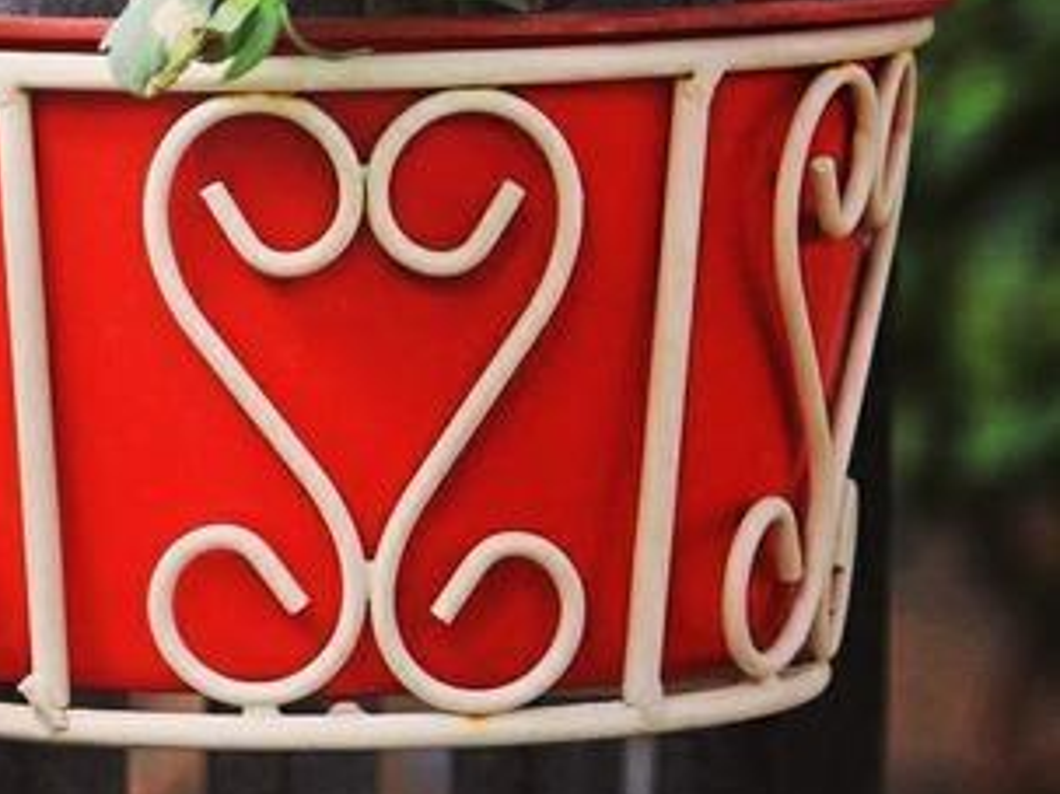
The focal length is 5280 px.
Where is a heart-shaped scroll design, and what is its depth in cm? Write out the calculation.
Pixel: (292, 445)
Endpoints: (313, 103), (411, 690)
Apparent span = √((411 − 313)² + (690 − 103)²) = 595 px
Actual span ≈ 10.7 cm
Depth = focal length × actual span / apparent span = 5280 × 10.7 / 595 = 95.0 cm
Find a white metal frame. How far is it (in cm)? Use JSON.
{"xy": [365, 208], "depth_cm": 93.9}
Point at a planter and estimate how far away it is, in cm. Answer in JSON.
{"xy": [320, 365], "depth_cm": 94.8}
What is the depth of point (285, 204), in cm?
94.3
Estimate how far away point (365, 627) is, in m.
0.958
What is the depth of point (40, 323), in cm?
95.5
